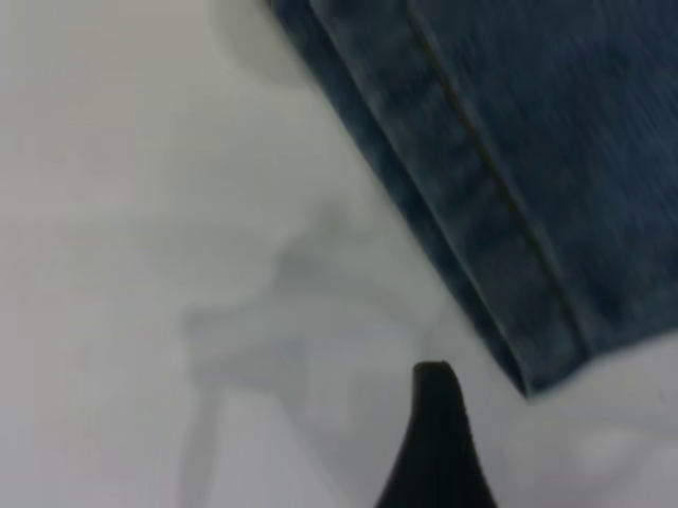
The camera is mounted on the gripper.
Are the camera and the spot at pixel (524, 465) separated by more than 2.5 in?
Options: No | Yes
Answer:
Yes
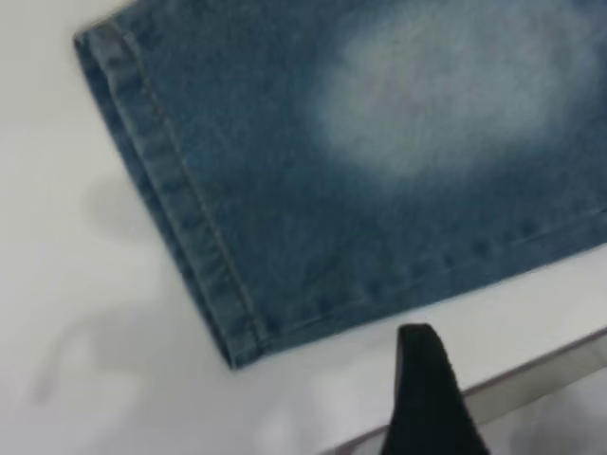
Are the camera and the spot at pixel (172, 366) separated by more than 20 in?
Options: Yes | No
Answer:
No
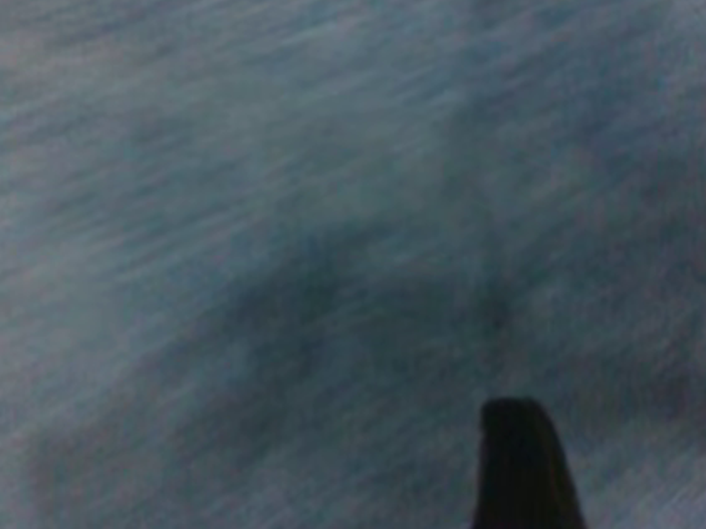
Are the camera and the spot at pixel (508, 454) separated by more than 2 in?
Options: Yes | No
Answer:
Yes
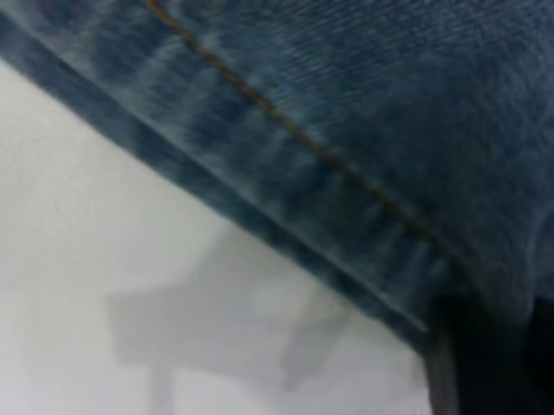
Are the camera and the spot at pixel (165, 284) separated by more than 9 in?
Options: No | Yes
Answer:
No
